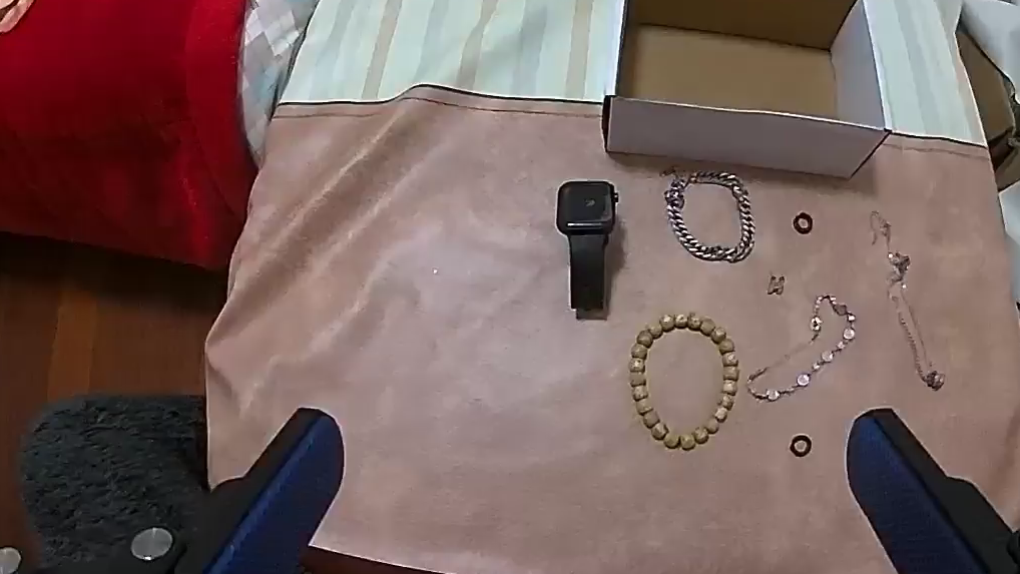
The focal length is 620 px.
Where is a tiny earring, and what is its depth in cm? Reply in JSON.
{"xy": [778, 283], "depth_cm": 38.6}
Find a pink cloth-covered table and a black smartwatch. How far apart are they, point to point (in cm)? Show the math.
Pink cloth-covered table: pixel (427, 355), depth ~ 36.8 cm
Black smartwatch: pixel (587, 243), depth ~ 35.0 cm
Gap in the image plane ~ 12.2 cm
Depth gap = 36.8 - 35.0 = 1.8 cm
Distance = sqrt(gap in the image plane**2 + depth gap**2) = sqrt(12.2**2 + 1.8**2) = 12.3 cm
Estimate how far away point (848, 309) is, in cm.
38.1
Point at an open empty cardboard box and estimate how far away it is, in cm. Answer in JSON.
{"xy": [746, 75], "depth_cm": 44.3}
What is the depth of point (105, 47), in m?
0.393
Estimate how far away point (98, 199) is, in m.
0.507
